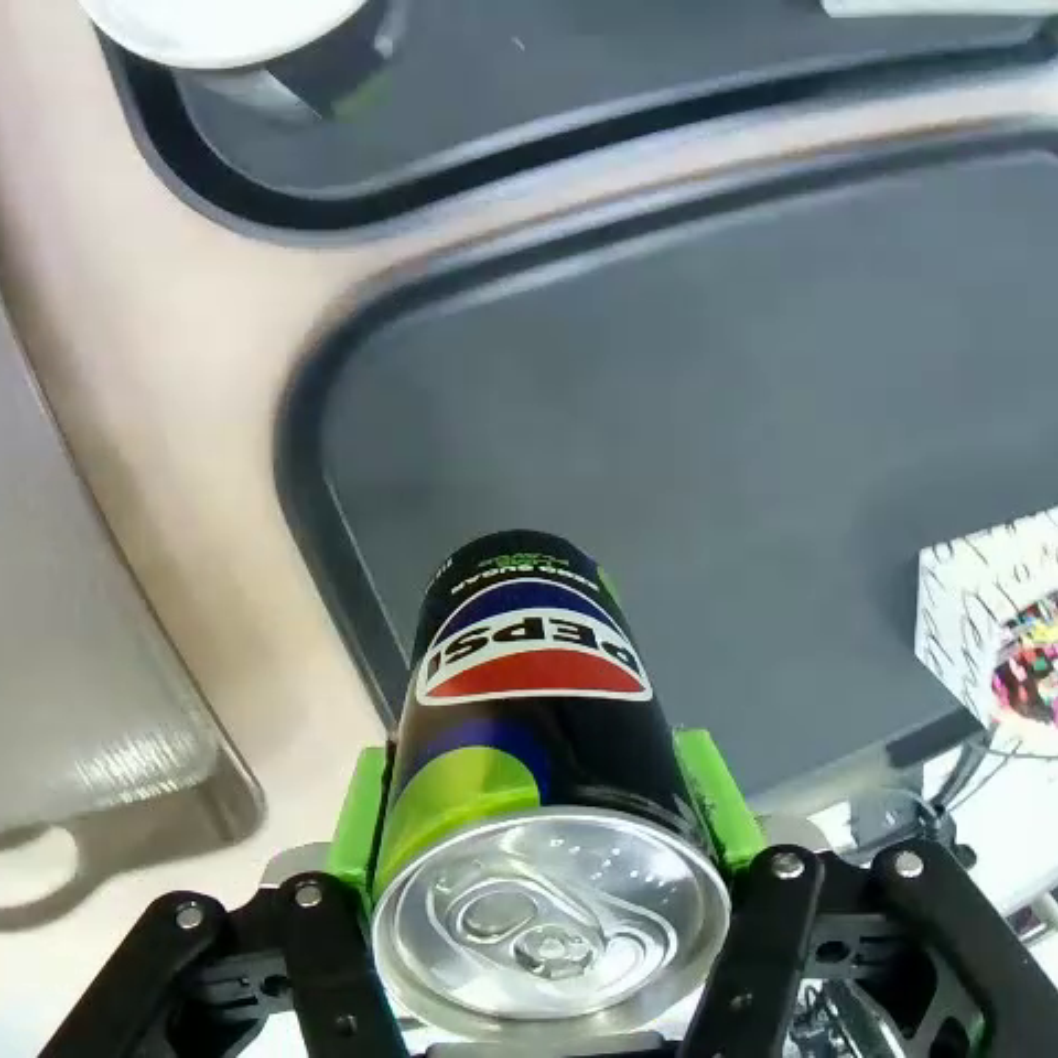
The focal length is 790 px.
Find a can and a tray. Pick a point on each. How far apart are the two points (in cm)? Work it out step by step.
Can: at (549, 891), depth ≈ 10.2 cm
Tray: at (754, 384), depth ≈ 25.1 cm
Gap across the image ≈ 12.9 cm
Depth gap = 25.1 − 10.2 = 14.9 cm
Distance = √(gap across the image² + depth gap²) = √(12.9² + 14.9²) = 19.7 cm
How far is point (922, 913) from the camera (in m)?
0.086
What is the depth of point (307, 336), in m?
0.225
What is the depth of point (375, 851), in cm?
11.2
